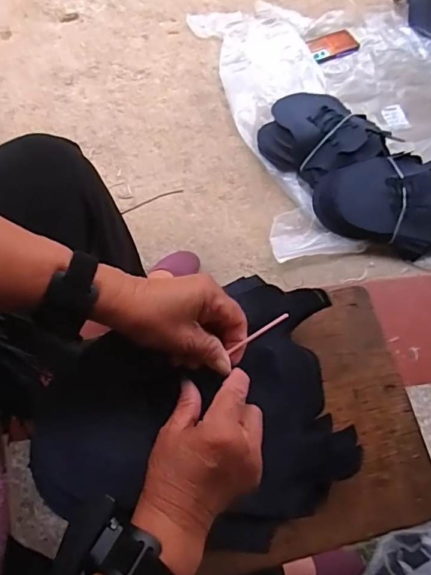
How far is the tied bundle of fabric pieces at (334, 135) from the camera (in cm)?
109.0
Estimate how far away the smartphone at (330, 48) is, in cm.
129.9
